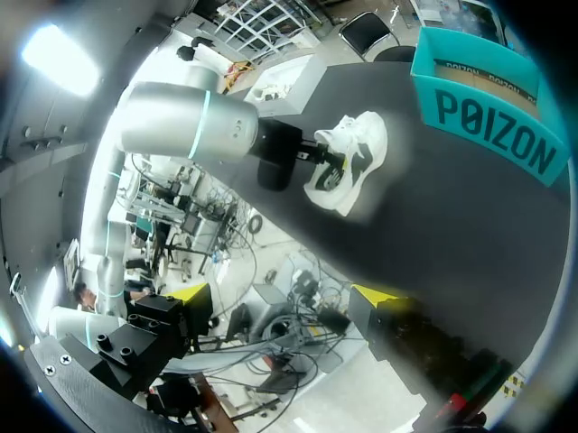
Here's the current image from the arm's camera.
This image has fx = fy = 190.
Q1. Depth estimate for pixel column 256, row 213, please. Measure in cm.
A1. Approximately 192.2 centimeters.

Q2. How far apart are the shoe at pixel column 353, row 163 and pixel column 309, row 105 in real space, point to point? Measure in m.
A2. The distance is about 0.407 meters.

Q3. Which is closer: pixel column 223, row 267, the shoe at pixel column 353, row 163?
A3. Going with the shoe at pixel column 353, row 163.

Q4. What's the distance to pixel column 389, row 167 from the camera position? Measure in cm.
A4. 38.4 centimeters.

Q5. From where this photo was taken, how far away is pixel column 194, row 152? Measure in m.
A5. It's roughly 0.210 meters from the lens.

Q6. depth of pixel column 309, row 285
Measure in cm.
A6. Somewhere near 115.1 centimeters.

